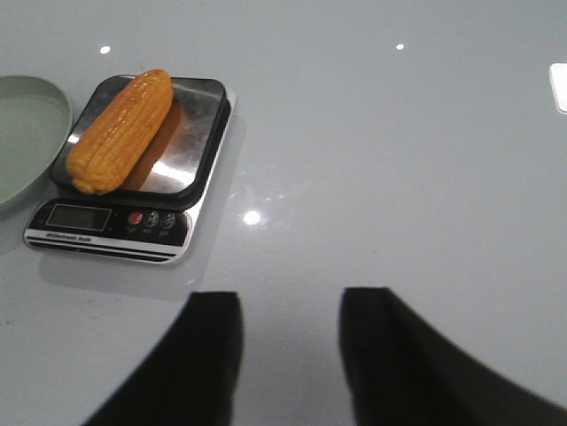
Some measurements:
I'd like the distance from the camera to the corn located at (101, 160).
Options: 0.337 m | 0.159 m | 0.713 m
0.337 m
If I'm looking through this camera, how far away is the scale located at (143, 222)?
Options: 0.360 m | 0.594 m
0.360 m
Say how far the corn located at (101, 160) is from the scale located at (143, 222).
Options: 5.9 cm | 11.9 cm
5.9 cm
